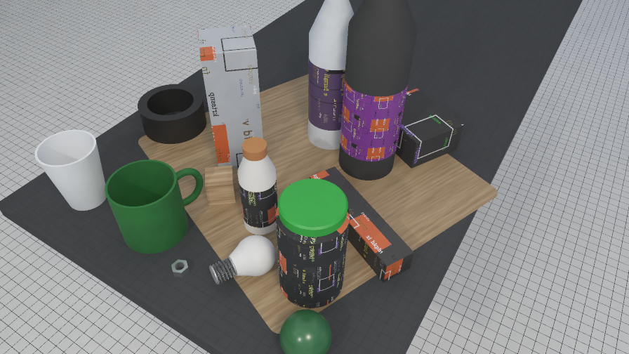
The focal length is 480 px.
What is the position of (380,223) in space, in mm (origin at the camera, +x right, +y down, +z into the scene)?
(87, 61, 625)

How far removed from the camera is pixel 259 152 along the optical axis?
56.5cm

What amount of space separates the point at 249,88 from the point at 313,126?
15.2cm

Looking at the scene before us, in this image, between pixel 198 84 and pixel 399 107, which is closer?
pixel 399 107

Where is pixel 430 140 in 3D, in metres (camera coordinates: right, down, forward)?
(0.180, -0.056, 0.734)

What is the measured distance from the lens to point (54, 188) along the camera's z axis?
0.711m

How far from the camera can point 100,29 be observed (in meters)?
2.496

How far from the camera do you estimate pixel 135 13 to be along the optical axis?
2.632 metres

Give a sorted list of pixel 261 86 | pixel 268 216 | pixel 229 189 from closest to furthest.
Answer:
pixel 268 216
pixel 229 189
pixel 261 86

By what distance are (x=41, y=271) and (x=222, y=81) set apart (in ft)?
3.657

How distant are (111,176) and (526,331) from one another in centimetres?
117.0

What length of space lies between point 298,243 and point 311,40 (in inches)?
12.68

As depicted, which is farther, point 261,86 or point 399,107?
point 261,86

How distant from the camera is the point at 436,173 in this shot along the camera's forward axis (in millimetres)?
750

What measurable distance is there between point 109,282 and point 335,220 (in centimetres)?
32.7

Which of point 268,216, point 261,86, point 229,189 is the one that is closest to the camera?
point 268,216

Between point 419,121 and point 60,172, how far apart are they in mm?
522

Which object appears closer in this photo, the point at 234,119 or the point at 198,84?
the point at 234,119

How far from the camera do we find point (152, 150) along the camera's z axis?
77.6 cm

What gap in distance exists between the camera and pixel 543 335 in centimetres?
129.4

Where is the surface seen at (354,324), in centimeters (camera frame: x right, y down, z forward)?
(4.7, 17.4, 56.0)

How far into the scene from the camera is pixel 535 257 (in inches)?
58.34

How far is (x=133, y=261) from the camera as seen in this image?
2.031 ft
